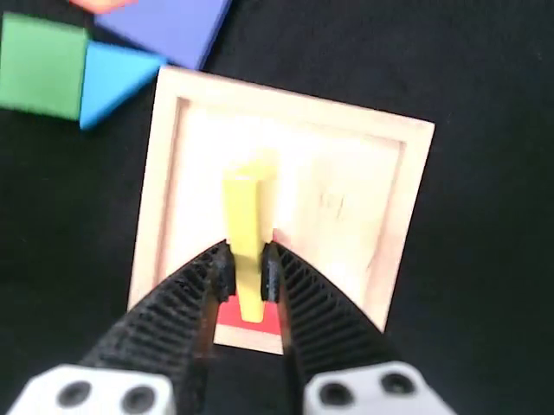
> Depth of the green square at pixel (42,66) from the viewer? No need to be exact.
7 inches
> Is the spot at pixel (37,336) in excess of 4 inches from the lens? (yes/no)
yes
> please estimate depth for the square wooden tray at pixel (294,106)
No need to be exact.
7 inches
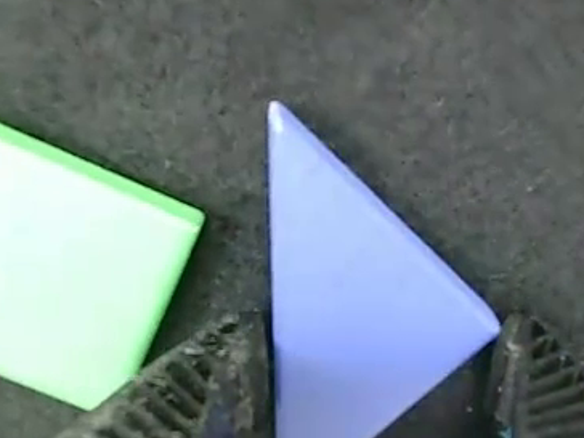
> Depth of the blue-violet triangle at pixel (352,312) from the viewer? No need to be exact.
4 inches
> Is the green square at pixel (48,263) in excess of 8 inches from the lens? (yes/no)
no
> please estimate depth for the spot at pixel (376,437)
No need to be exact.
5 inches
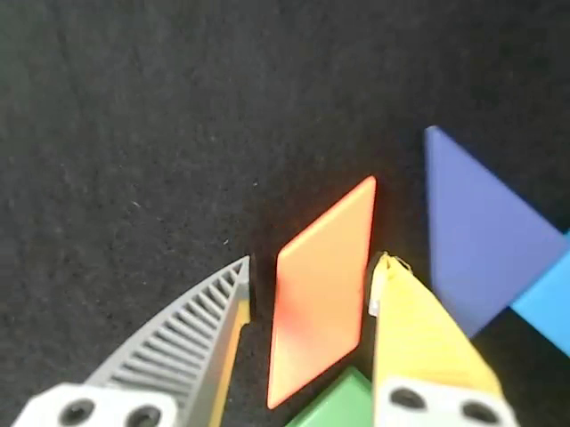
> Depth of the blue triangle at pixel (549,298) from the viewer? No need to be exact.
4 inches
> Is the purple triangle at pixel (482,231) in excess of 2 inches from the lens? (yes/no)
yes
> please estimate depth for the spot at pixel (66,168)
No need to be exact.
5 inches
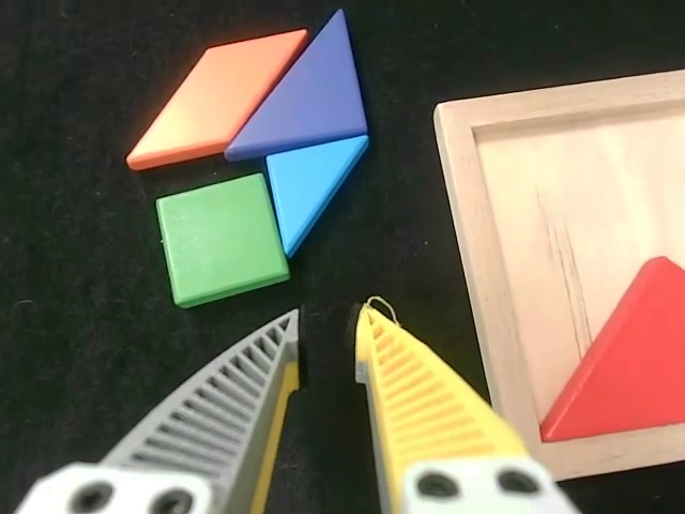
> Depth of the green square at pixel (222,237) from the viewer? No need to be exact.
6 inches
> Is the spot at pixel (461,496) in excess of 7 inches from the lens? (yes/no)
no
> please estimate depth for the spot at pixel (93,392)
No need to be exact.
6 inches
